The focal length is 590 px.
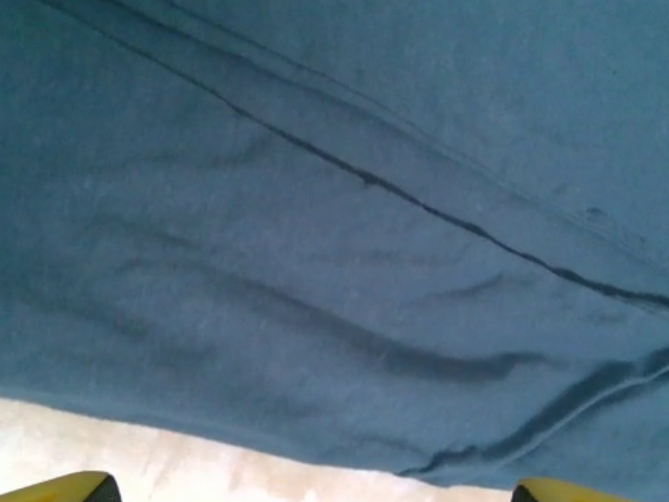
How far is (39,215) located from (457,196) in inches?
5.75

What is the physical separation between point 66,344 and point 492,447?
179 mm

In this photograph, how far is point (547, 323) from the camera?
0.846 feet

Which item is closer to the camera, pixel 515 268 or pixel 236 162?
pixel 236 162

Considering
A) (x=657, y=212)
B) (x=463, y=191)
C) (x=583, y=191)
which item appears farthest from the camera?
(x=657, y=212)

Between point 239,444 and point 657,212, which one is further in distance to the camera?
point 657,212

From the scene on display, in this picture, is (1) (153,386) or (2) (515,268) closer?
(1) (153,386)

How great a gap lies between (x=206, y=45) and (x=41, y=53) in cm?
4.4

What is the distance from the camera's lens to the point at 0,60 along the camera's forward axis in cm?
14.2

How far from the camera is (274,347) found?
0.623ft

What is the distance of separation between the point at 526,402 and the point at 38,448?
19.6cm

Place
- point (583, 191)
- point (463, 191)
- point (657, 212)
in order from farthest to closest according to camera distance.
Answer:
point (657, 212), point (583, 191), point (463, 191)

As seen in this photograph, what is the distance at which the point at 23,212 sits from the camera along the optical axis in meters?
0.15

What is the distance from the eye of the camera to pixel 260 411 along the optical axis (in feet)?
0.62

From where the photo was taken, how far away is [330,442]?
20.6 cm

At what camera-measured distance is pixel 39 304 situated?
152mm

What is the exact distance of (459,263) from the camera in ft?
0.75

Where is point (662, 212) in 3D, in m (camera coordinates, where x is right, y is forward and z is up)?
(0.160, 0.293, 0.018)

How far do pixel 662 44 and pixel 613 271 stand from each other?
104 millimetres

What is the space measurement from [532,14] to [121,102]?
6.31 inches

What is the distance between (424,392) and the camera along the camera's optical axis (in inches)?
8.90

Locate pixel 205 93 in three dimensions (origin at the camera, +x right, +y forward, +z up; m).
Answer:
(-0.037, 0.170, 0.045)

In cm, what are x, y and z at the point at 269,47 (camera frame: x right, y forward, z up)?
(-2.0, 17.9, 6.1)
